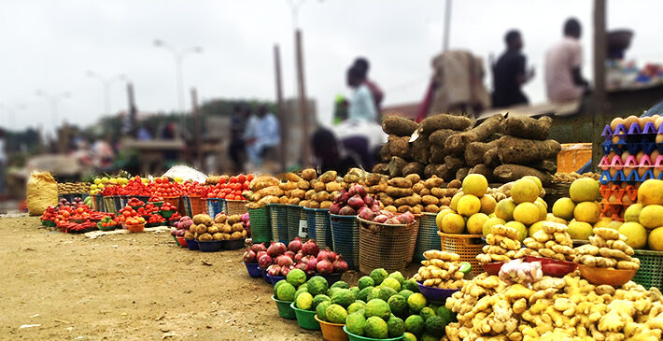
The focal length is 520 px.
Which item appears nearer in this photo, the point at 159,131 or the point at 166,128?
the point at 159,131

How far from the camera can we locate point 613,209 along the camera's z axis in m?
4.14

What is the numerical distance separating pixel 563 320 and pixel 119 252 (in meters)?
6.58

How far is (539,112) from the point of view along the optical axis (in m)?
1.66

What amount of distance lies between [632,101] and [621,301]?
2.09 meters

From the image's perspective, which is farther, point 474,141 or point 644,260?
point 474,141

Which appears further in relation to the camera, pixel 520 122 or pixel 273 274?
pixel 520 122

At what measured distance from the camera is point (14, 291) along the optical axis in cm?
589

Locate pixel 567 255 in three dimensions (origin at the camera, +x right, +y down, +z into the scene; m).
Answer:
(1.56, 0.56, 3.42)

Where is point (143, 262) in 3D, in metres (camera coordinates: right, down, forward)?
(-2.60, 1.26, 7.12)

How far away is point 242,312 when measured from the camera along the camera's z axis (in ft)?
15.6

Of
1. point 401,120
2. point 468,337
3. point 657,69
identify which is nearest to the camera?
point 657,69

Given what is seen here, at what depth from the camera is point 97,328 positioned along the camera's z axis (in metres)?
4.54

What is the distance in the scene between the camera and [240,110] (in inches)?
637

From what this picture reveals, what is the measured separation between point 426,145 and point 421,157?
0.68ft

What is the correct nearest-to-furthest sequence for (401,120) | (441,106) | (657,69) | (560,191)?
(441,106) → (657,69) → (560,191) → (401,120)

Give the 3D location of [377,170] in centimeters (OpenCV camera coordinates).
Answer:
(76, 0, 845)

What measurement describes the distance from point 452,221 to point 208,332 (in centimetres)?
232

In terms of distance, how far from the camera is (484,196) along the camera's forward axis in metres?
4.80

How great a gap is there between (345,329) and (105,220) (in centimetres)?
752

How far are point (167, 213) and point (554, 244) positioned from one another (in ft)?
27.5

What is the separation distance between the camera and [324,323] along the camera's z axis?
3861mm

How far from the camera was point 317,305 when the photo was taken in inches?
161
